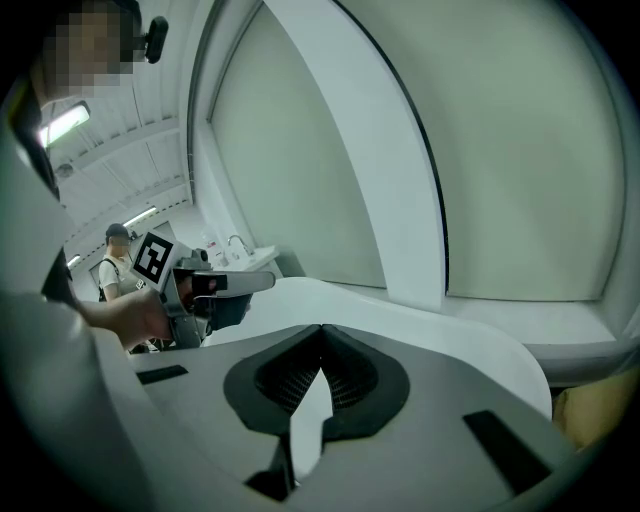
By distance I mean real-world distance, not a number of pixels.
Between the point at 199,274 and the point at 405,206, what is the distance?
1.550 feet

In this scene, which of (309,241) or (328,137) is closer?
(328,137)

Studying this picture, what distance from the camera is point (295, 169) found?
31.37 inches

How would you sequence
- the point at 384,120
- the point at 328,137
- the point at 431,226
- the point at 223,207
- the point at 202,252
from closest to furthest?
the point at 202,252 < the point at 384,120 < the point at 431,226 < the point at 328,137 < the point at 223,207

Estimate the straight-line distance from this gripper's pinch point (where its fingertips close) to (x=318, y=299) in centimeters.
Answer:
73.0

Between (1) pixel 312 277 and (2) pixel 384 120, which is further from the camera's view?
(1) pixel 312 277

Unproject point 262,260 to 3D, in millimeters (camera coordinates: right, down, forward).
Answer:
(-422, 67, 1050)

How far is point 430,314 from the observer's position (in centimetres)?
46.5

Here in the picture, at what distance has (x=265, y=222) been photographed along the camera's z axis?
133.8 centimetres

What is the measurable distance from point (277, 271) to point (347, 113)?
1084 millimetres

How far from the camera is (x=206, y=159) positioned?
4.293 ft

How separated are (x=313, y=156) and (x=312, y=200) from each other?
24.0 cm

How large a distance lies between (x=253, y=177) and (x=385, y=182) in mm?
1134

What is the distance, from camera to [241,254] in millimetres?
1578

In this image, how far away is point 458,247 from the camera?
0.455m

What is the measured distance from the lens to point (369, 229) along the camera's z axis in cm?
68.7

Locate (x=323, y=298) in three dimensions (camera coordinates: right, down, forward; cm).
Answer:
(1.5, 25.8, 80.2)

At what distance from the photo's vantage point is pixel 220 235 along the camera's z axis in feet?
7.864

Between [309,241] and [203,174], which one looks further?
[203,174]

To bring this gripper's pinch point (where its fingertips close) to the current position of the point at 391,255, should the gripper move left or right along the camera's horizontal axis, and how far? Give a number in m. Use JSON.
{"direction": "right", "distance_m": 0.247}

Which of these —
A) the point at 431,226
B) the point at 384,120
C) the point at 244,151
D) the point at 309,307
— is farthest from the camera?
the point at 244,151

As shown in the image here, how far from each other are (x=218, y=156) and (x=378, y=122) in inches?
73.52

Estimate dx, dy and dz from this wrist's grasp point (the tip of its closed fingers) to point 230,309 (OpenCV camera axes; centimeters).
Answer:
(-12.4, 3.2, 8.6)

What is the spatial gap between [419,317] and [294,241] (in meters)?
0.950

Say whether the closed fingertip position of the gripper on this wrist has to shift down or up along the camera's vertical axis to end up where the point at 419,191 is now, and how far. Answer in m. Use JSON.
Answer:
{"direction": "up", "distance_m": 0.209}

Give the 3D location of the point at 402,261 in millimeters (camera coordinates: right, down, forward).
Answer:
(273, 34, 468)

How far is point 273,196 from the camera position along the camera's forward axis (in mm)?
1066
